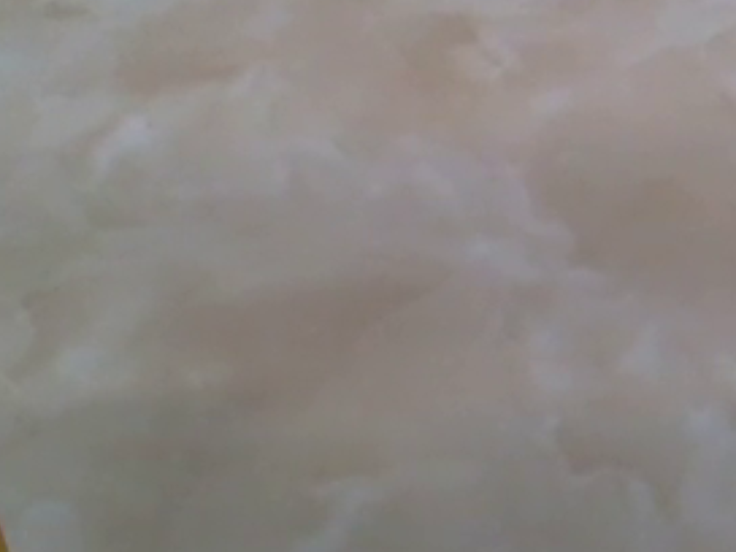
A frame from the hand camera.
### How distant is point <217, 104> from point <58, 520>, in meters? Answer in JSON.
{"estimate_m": 0.101}

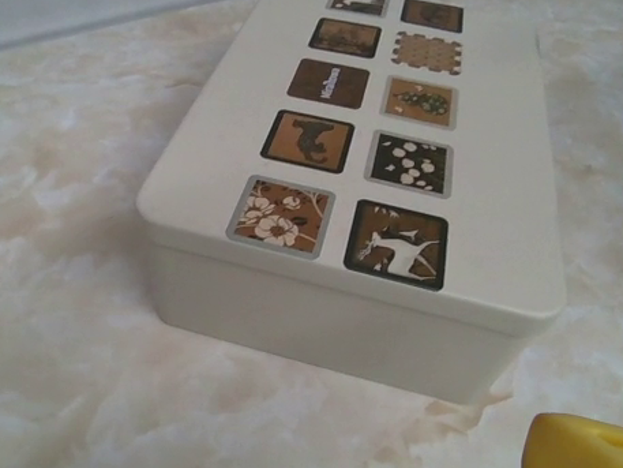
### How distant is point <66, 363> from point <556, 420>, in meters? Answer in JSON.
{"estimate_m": 0.235}

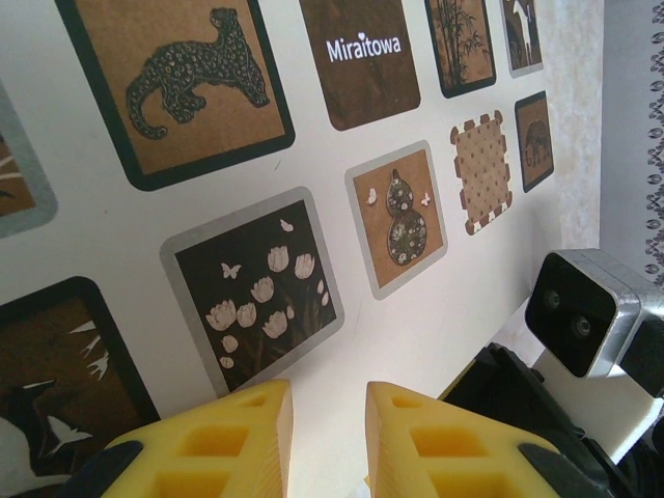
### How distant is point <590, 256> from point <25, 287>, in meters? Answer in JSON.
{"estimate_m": 0.190}

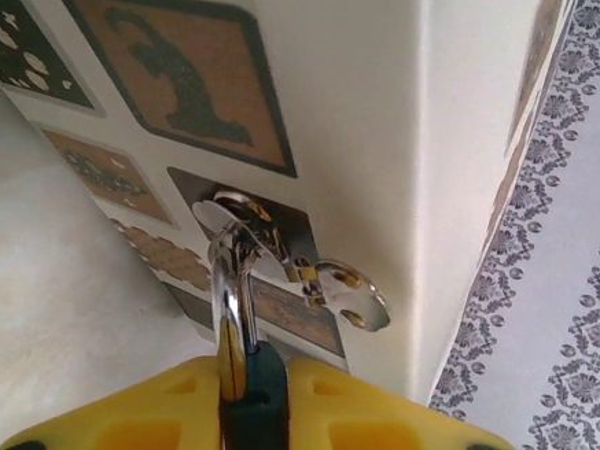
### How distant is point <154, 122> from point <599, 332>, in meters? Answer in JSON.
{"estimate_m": 0.671}

